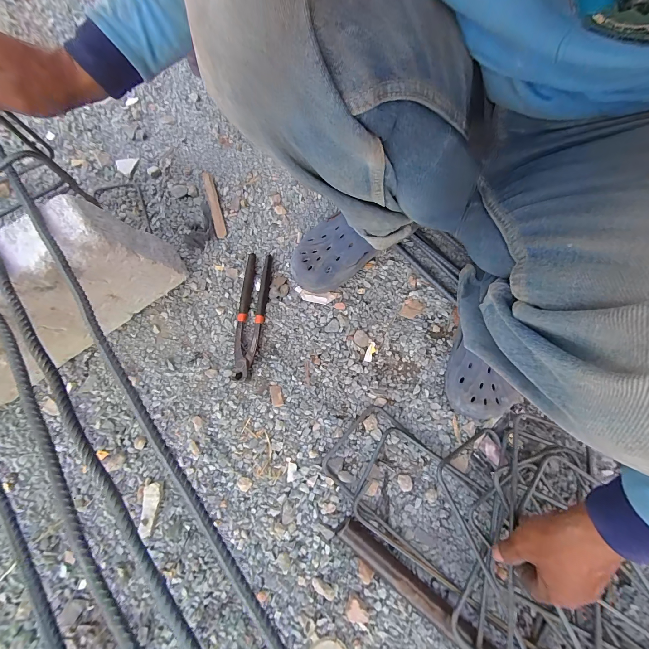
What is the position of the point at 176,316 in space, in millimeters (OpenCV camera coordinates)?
(-255, -14, 522)

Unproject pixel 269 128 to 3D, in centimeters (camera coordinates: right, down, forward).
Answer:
(-3.9, -14.0, 21.7)

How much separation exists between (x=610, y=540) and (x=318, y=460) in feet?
1.06

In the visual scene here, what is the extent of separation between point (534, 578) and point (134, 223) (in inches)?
30.84

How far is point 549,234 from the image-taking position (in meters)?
0.18

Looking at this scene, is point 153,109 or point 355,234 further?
point 153,109

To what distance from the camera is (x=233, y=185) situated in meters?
0.59

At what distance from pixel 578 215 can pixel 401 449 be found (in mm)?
389

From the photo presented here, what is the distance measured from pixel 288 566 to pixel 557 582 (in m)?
0.31

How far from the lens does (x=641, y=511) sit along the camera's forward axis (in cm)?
23.2

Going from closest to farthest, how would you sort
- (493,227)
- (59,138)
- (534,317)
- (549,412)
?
1. (534,317)
2. (549,412)
3. (493,227)
4. (59,138)

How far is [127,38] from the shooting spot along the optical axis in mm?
317

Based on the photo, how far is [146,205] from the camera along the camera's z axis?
57.4cm

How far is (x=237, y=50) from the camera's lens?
170 millimetres

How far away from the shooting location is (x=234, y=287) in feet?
1.75

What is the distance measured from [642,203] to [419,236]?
43.7 centimetres

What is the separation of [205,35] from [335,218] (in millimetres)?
370

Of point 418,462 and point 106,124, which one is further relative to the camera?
point 106,124

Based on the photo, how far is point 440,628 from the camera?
38.8 cm

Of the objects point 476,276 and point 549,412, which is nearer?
point 549,412

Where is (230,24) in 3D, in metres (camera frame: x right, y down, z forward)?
(-0.050, -0.160, 0.162)

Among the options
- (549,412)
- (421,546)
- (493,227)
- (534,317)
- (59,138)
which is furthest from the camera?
(59,138)

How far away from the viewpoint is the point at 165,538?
43.0cm
